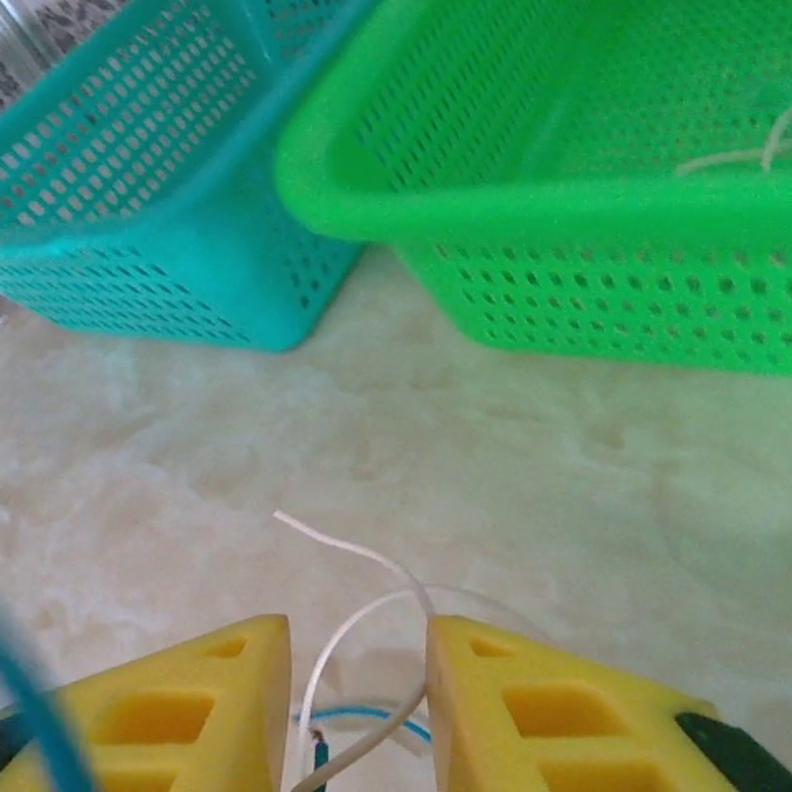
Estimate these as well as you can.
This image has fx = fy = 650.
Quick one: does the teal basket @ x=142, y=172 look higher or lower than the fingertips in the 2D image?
The teal basket @ x=142, y=172 is higher in the 2D image.
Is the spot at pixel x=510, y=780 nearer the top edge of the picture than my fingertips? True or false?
False.
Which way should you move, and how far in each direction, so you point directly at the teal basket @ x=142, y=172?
14.8 centimeters to the left and 2.1 centimeters up in the gripper's own frame.
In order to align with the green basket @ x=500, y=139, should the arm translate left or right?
Right for the green basket @ x=500, y=139.
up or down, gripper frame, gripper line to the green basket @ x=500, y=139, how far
Nudge it 5.2 centimeters up.
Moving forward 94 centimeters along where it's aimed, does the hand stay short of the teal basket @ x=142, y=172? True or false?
False.
